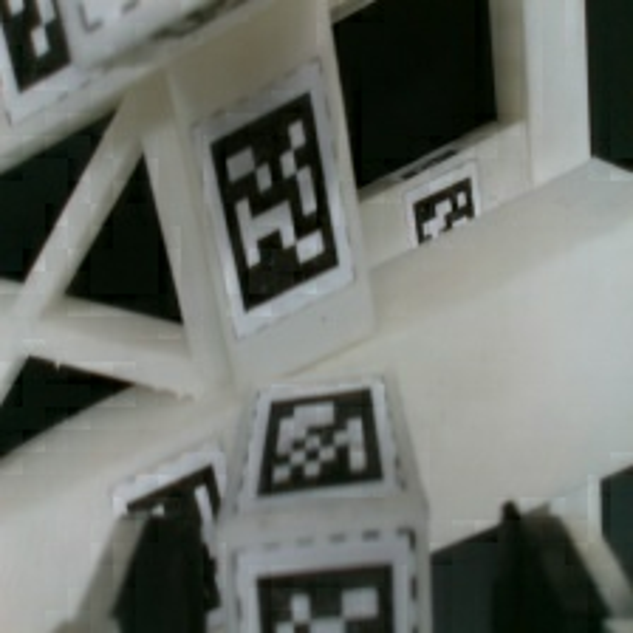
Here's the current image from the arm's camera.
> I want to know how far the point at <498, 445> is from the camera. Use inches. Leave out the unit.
3.6
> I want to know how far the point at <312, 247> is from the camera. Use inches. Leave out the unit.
3.3
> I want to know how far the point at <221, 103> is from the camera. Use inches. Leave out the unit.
3.1
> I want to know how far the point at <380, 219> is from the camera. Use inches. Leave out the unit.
6.0
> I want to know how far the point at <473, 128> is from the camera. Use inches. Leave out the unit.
7.1
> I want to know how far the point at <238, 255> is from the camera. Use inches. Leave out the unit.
3.3
